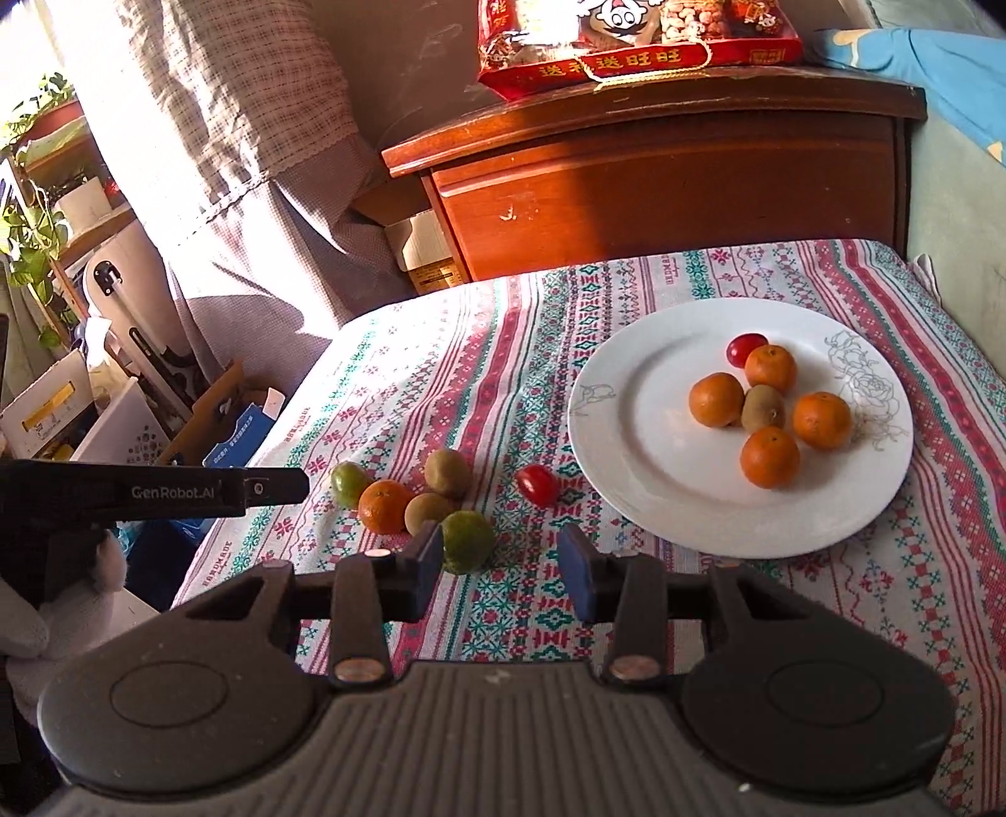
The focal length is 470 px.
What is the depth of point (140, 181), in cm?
45.3
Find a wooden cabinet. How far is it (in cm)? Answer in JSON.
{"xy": [629, 189], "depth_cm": 35.4}
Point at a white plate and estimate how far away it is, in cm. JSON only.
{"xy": [629, 440], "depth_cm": 24.9}
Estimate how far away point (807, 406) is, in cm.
19.9
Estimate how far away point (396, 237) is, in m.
0.589
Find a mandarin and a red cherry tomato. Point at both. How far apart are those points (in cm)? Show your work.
Mandarin: pixel (385, 506), depth ≈ 25.3 cm
Red cherry tomato: pixel (538, 486), depth ≈ 24.2 cm
Difference in the image plane ≈ 8.4 cm
Depth difference = 25.3 − 24.2 = 1.1 cm
Straight-line distance = √(difference in the image plane² + depth difference²) = √(8.4² + 1.1²) = 8.5 cm
